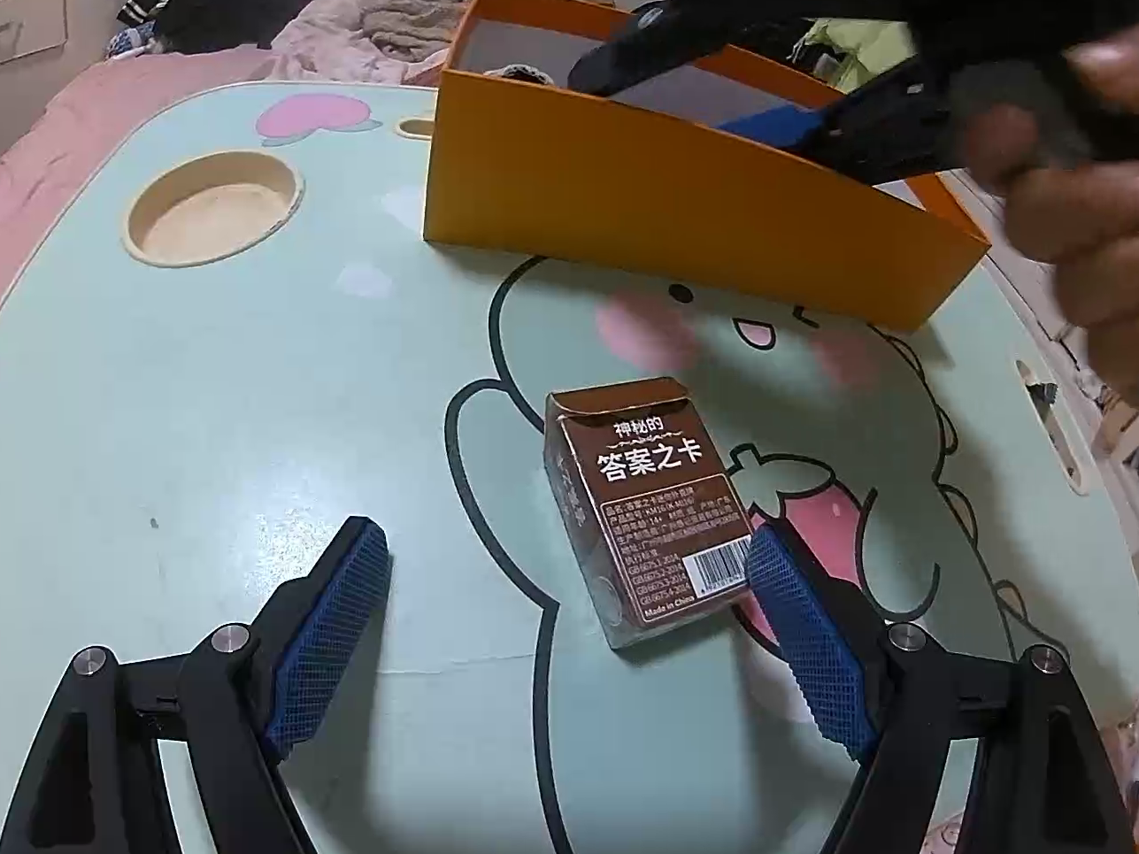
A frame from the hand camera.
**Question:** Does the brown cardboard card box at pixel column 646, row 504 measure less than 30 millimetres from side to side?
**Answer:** no

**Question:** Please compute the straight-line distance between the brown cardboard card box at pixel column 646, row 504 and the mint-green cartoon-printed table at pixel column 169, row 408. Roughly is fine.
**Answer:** 0.13 metres

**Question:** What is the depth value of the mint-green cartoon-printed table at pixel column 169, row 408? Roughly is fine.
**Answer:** 0.12 metres

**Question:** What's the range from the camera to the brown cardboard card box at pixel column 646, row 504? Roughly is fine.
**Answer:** 0.12 metres

